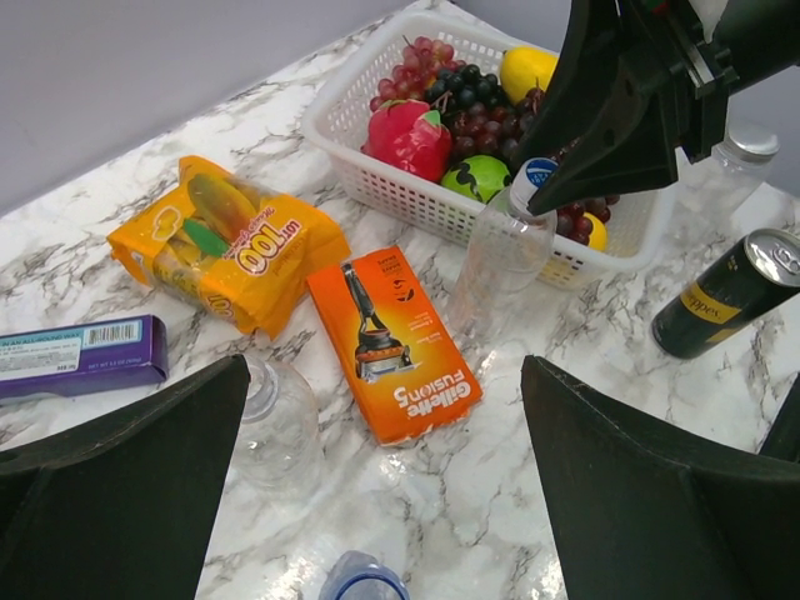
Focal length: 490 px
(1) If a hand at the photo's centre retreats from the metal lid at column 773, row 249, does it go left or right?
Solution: left
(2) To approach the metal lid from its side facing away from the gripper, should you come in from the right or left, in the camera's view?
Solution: right
